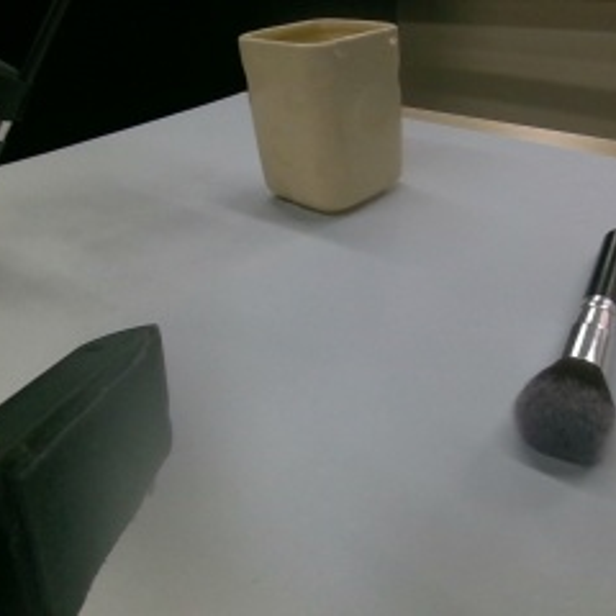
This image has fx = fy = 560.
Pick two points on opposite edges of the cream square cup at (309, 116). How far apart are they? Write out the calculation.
True size ≈ 9.4 cm
Opposite edges: (256, 119), (399, 112)
Size in pixels = √((399 − 256)² + (119 − 112)²) = 143 px
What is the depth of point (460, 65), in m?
1.592
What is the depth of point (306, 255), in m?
0.335
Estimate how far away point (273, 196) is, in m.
0.412
